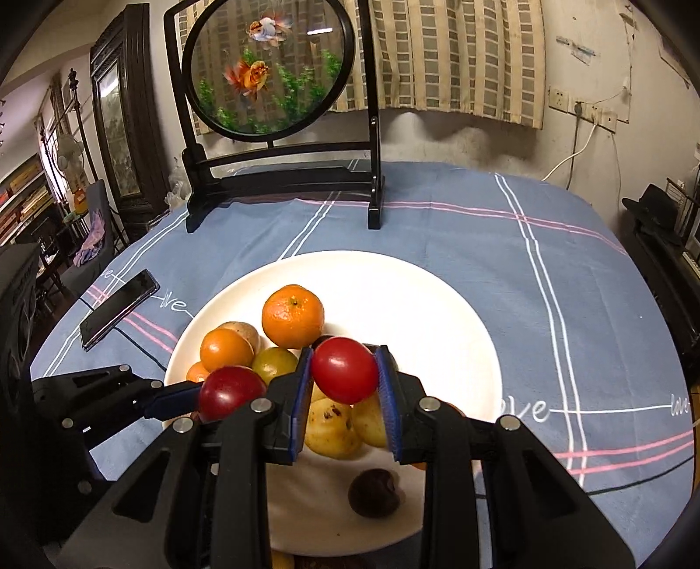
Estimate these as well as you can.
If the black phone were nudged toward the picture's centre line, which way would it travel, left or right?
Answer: Right
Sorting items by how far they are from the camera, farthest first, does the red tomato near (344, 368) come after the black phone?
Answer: Yes
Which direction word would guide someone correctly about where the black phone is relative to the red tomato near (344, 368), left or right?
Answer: Left
